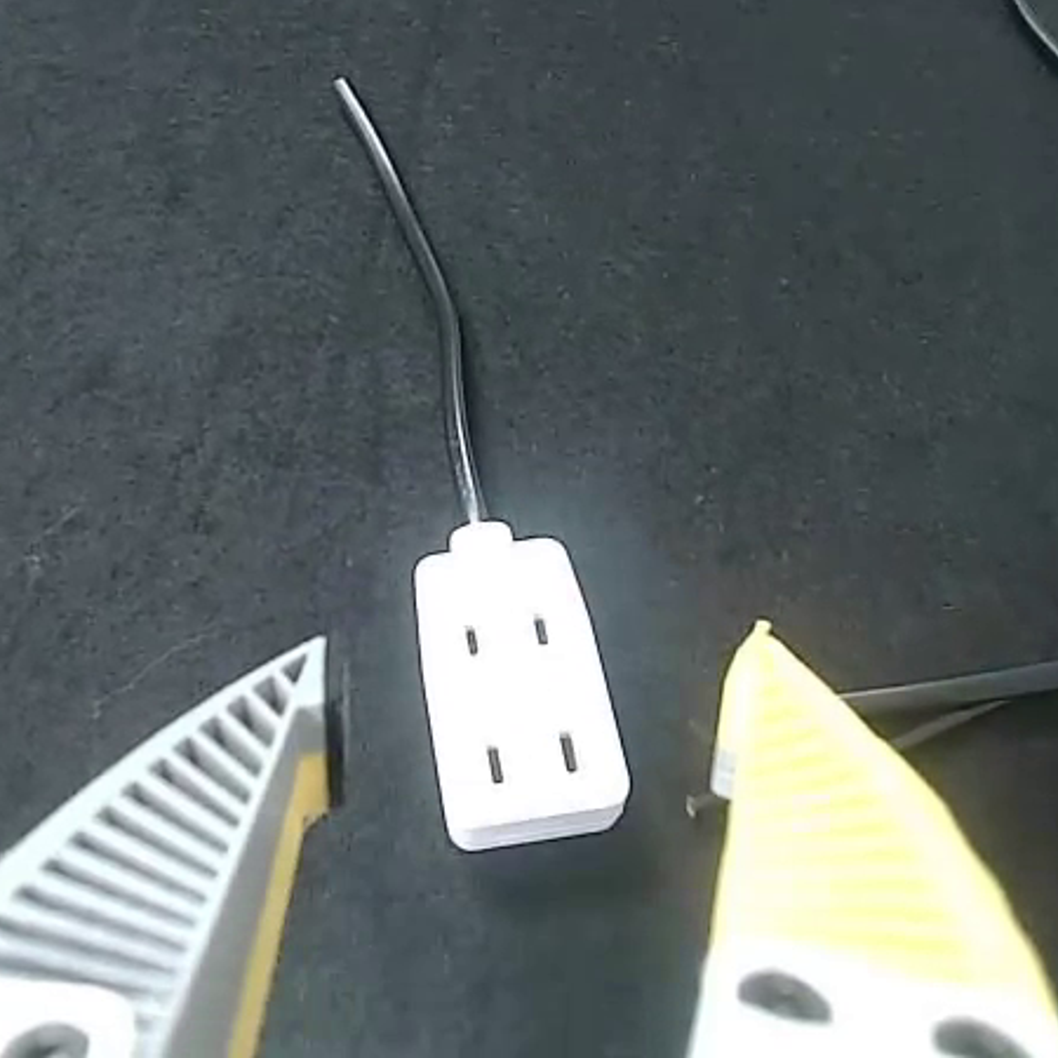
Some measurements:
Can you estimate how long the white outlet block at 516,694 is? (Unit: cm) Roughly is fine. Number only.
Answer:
5
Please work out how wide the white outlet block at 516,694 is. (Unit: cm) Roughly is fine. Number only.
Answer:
3
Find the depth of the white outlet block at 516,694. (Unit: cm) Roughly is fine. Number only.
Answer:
17
